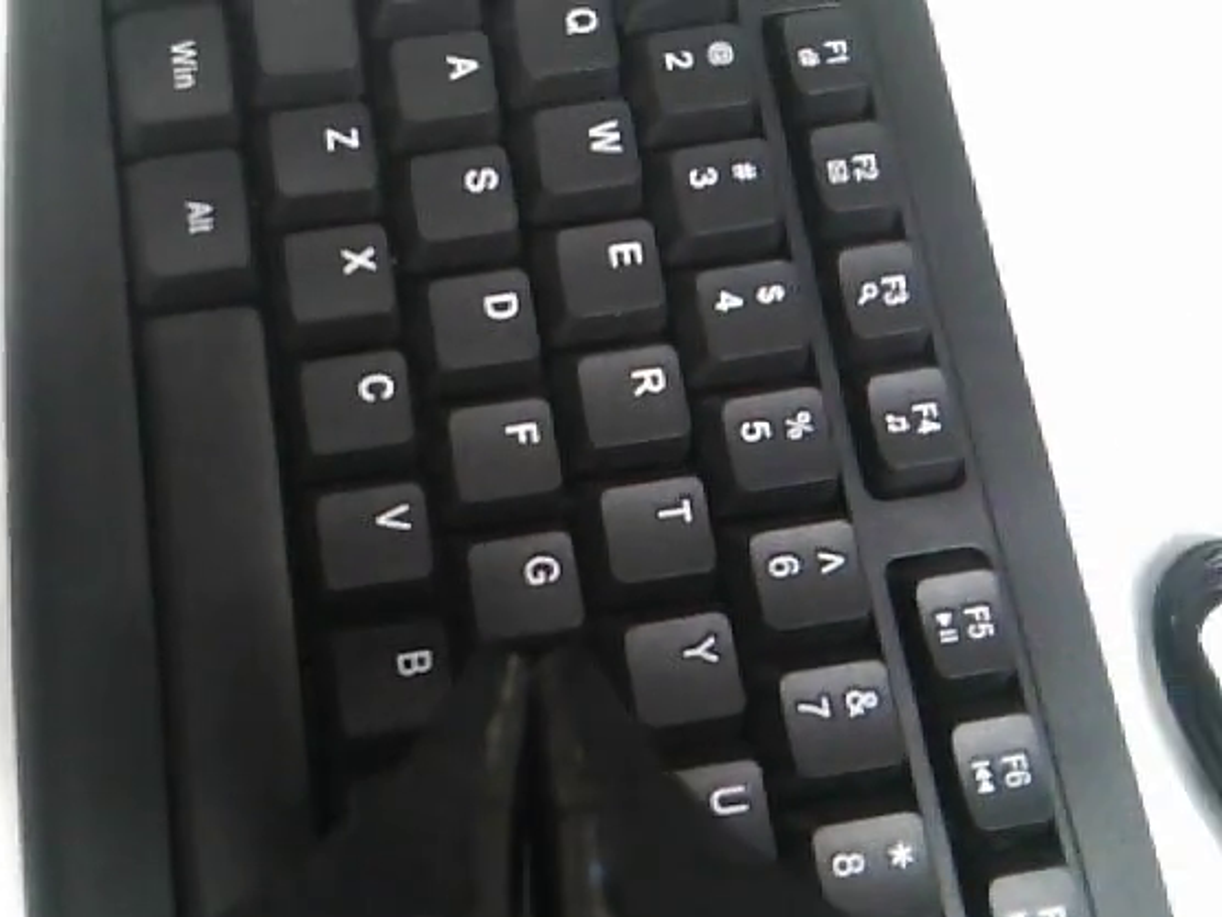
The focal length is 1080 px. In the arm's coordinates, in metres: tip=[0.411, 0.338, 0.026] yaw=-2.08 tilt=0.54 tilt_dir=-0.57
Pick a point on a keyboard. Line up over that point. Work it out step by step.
Keyboard: pixel (447, 328)
Spot straight below the gripper: (520, 772)
Offset right in the image ≈ -0.012 m
Offset up in the image ≈ 0.060 m
Image right, in the arm's axes = (cos(yaw), sin(yaw)) = (cos(-2.08), sin(-2.08)) = (-0.487, -0.873)
Image up, in the arm's axes = (-sin(yaw), cos(yaw)) = (0.873, -0.487)
Move = offset right · image right + offset up · image up = -0.012 · (-0.487, -0.873) + 0.060 · (0.873, -0.487) = (0.058, -0.019) m
New position = tip + move = (0.411, 0.338) + (0.058, -0.019) = (0.469, 0.319) m
Distance to move = √(0.058² + (-0.019)²) = 0.061 m
Lined up before the move (within 0.02 m)? 0.061 ≥ 0.02, so no
